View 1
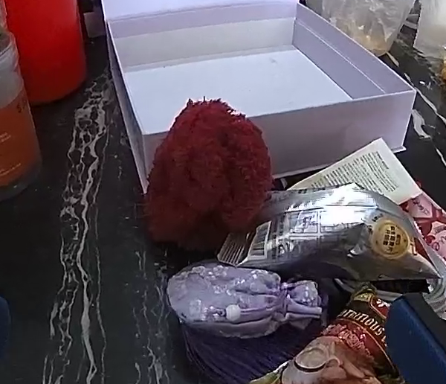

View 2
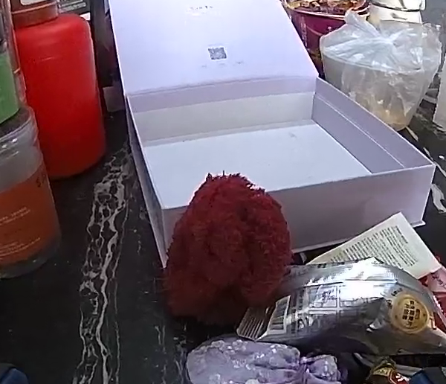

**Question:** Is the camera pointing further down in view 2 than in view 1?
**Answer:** no

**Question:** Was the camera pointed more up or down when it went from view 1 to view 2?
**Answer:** up

